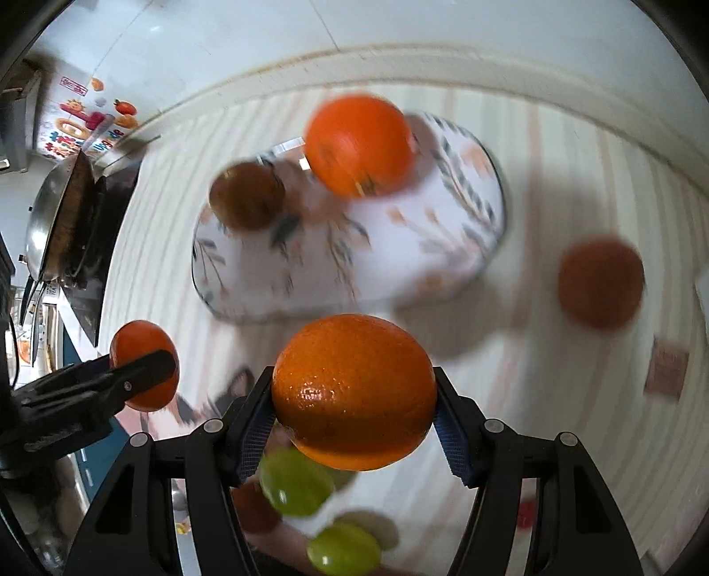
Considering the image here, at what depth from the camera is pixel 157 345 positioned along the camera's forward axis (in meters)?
0.141

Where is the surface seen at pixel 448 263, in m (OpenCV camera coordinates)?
(0.064, -0.025, 0.174)

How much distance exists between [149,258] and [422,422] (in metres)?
0.410

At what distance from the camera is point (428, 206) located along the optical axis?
190mm

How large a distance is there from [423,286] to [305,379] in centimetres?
11.2

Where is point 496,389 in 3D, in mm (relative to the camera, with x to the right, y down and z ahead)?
(101, 62, 167)

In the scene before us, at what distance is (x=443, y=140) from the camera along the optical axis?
179mm

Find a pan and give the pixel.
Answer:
(58, 222)

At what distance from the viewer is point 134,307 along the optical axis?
1.049ft

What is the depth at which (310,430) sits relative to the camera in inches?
3.28

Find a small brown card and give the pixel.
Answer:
[667, 368]

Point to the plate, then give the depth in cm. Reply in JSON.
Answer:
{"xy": [399, 248], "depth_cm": 19.4}

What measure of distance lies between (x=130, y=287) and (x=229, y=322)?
0.256 m

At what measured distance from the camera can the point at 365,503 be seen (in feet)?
0.602

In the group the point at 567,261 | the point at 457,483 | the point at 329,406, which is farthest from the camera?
the point at 457,483

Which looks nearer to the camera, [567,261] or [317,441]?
[317,441]

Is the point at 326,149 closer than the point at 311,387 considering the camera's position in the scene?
No

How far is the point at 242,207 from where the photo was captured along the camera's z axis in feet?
0.622

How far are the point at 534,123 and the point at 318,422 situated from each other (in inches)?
11.31

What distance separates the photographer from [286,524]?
0.202 metres
